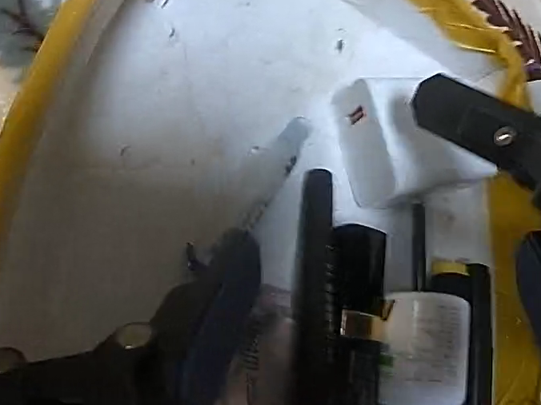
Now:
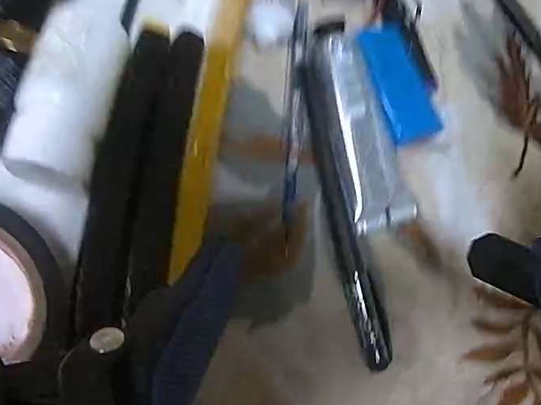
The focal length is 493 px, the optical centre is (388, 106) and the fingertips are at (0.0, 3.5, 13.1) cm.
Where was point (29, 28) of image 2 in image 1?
[369, 310]
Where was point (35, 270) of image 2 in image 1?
out of view
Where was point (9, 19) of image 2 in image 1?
[353, 308]
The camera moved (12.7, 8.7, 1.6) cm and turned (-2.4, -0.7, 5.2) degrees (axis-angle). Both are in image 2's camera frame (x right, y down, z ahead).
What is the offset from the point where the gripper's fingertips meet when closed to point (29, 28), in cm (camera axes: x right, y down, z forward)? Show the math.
Same point in image 1: (369, 310)
Lens distortion: too large to triangulate
Depth ≈ 13.5 cm
Right of the camera ≈ -12.4 cm
Down from the camera ≈ -2.7 cm
From the fingertips = (right, down, depth) - fingertips = (-12.4, -2.7, 13.5) - (0.0, 3.5, 13.1) = (-12.4, -6.2, 0.4) cm
If I closed now, would that point be between the fingertips? no
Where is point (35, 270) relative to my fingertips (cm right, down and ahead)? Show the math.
Same point in image 1: out of view, so can't triangulate
Depth ≈ 11.1 cm
Right of the camera ≈ -10.3 cm
Down from the camera ≈ 4.8 cm
From the fingertips = (right, down, depth) - fingertips = (-10.3, 4.8, 11.1) - (0.0, 3.5, 13.1) = (-10.3, 1.3, -2.0) cm
If I closed now, would that point be between the fingertips? no
